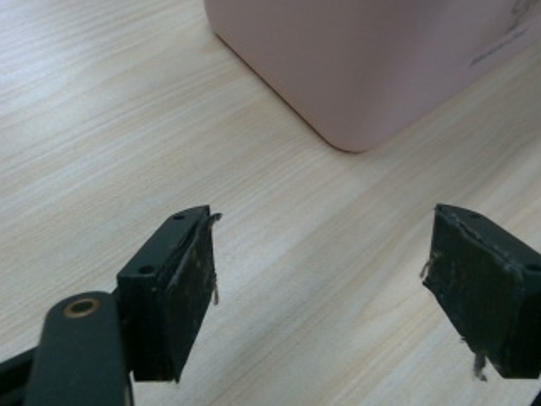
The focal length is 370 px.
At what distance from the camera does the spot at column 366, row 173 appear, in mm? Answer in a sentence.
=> Measured from the camera, the spot at column 366, row 173 is 189mm away.
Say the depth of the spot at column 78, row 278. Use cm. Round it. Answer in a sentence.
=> The spot at column 78, row 278 lies at roughly 16cm from the camera.
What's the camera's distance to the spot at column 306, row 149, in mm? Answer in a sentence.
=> Relative to the camera, the spot at column 306, row 149 sits at a depth of 194mm.
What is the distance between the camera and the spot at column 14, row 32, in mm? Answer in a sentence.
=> The spot at column 14, row 32 lies at roughly 228mm from the camera.
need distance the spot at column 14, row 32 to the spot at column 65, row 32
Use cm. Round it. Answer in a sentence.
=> As the crow flies, the spot at column 14, row 32 to the spot at column 65, row 32 is 3cm.
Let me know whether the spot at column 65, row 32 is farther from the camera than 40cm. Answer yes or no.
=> no
